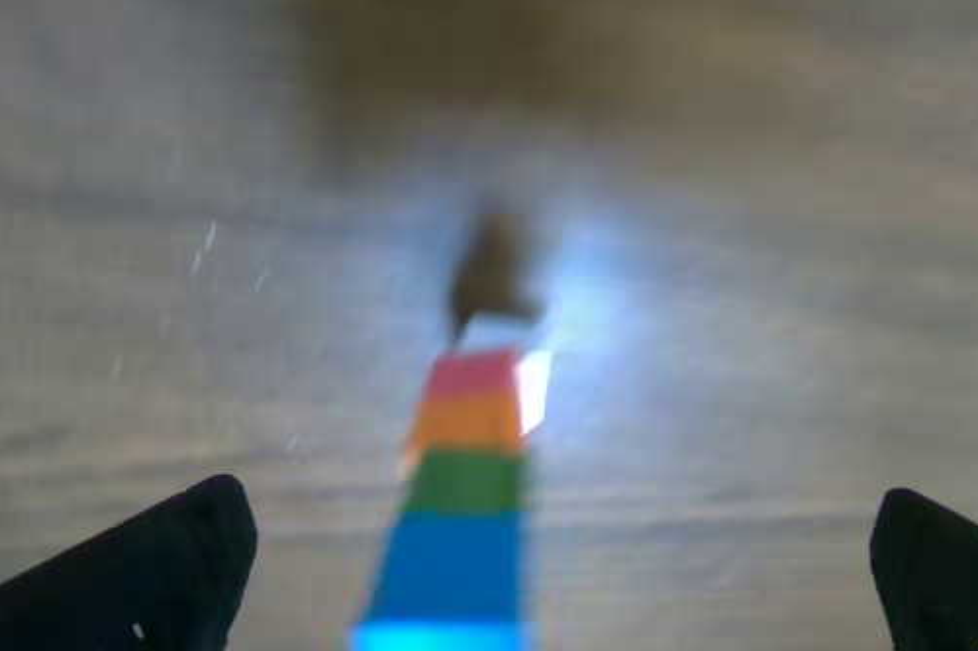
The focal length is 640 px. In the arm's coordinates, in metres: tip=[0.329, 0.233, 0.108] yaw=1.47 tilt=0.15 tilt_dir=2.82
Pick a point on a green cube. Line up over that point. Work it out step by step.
Green cube: at (469, 481)
Where the gripper would land: (554, 288)
Error right in the picture ≈ -0.018 m
Error up in the picture ≈ -0.017 m
Picture right, in the arm's axes = (cos(yaw), sin(yaw)) = (cos(1.47), sin(1.47)) = (0.101, 0.995)
Picture up, in the arm's axes = (-sin(yaw), cos(yaw)) = (-0.995, 0.101)
Move = error right × picture right + error up × picture up = -0.018 × (0.101, 0.995) + (-0.017) × (-0.995, 0.101) = (0.015, -0.020) m
Target = tip + move = (0.329, 0.233) + (0.015, -0.020) = (0.344, 0.213) m
Length of the move = √(0.015² + (-0.020)²) = 0.025 m
Lined up already (within 0.02 m)? 0.025 ≥ 0.02, so no
